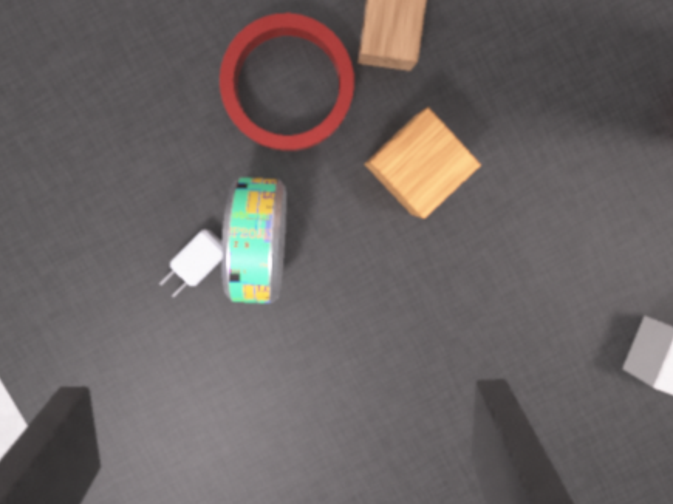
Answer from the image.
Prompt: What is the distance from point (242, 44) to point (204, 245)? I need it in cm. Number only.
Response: 14.6

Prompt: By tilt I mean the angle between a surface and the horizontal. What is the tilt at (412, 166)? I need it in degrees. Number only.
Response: 0

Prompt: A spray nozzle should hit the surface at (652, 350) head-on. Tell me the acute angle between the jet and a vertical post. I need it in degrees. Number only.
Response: 90

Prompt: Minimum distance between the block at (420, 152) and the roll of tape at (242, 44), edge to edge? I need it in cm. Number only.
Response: 3.3

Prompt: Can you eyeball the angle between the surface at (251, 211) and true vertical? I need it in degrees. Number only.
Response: 58

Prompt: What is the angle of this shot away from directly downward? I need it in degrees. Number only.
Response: 7

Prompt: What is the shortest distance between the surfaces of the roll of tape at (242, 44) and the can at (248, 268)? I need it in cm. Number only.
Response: 2.5

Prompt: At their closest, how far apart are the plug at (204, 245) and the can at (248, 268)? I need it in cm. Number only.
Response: 0.7

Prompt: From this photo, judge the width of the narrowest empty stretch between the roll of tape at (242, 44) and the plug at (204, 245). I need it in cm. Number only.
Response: 7.5

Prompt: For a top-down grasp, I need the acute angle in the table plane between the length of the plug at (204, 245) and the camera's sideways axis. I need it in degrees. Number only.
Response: 45

